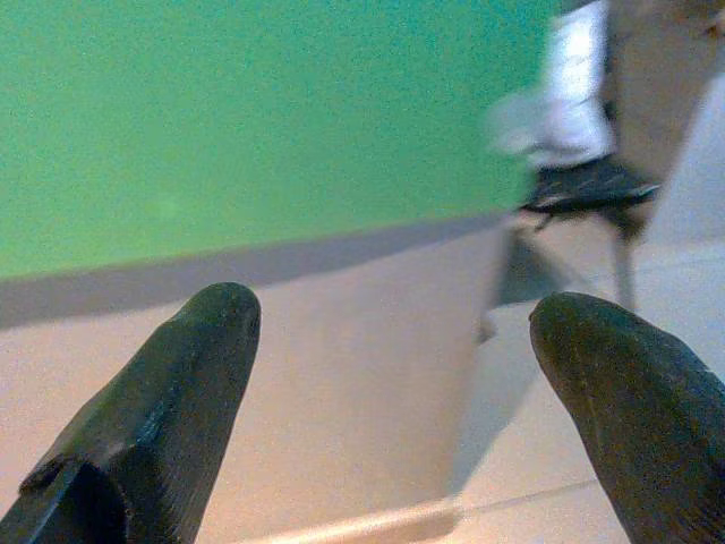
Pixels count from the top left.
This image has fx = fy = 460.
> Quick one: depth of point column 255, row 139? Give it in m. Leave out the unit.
0.271
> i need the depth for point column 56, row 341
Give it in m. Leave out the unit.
0.345
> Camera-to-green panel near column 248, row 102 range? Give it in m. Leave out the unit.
0.258
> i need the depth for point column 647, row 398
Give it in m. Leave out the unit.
0.069
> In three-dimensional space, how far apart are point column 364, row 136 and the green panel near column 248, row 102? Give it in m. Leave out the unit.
0.072
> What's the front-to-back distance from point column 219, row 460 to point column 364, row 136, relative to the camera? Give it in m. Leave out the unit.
0.205
